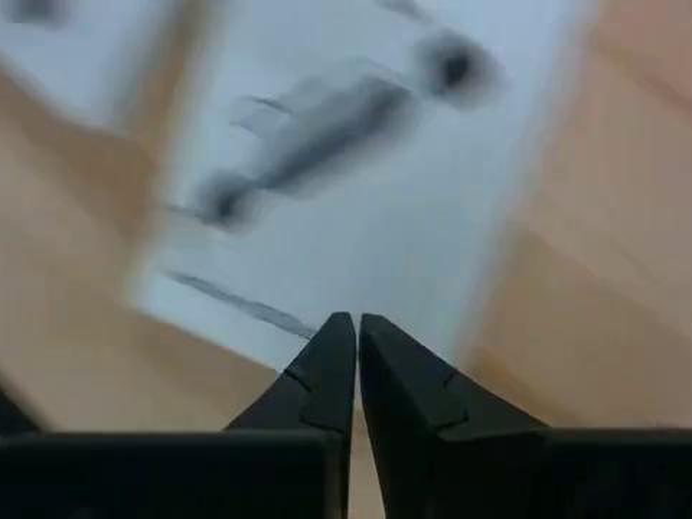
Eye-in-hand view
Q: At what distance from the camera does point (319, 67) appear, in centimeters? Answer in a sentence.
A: Along the camera's viewing axis, point (319, 67) is 12.4 cm out.
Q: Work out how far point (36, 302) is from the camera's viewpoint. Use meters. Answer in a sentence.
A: From the viewpoint of this photo, point (36, 302) is 0.151 m away.
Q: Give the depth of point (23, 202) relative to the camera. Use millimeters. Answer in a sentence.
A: The distance from the camera to point (23, 202) is 151 mm.
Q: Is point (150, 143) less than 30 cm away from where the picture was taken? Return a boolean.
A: True
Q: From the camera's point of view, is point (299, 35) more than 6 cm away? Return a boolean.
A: True
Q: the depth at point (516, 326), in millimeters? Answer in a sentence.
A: In this image, the depth of point (516, 326) is roughly 116 mm.
